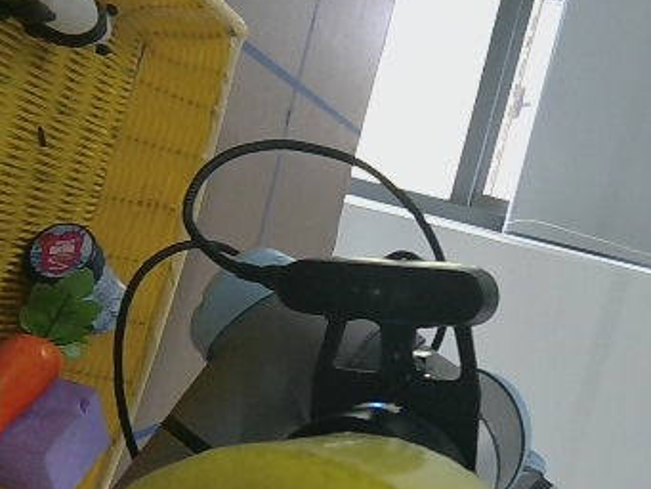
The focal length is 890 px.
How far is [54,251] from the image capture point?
617mm

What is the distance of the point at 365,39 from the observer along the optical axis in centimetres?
119.5

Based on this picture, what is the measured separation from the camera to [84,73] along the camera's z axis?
65.0cm

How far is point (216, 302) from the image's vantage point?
1.540ft

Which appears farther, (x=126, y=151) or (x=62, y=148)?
(x=126, y=151)

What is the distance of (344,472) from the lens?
0.195m

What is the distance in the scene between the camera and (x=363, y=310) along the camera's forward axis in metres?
0.326

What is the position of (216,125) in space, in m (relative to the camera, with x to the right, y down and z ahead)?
(-0.082, -0.089, 0.685)

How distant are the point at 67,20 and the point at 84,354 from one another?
252mm

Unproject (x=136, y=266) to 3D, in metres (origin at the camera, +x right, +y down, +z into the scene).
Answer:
(-0.142, 0.017, 0.681)

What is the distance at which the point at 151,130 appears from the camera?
2.282 ft

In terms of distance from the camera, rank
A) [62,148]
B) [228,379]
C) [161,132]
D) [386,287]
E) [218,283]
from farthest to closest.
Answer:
[161,132], [62,148], [218,283], [228,379], [386,287]

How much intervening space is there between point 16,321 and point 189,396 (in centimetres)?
26.3

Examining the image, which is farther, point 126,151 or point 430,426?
point 126,151

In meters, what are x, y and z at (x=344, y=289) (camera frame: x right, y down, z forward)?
(0.007, 0.017, 0.328)

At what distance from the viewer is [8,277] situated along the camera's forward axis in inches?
24.21

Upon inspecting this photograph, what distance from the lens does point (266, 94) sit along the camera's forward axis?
0.943m

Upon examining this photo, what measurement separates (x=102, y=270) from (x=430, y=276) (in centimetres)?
39.0

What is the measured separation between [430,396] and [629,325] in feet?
5.518

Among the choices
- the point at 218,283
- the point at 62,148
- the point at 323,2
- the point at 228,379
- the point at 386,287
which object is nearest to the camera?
the point at 386,287

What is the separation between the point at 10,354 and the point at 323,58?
0.592 m

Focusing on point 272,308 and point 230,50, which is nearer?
point 272,308

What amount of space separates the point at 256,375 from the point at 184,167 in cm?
32.0
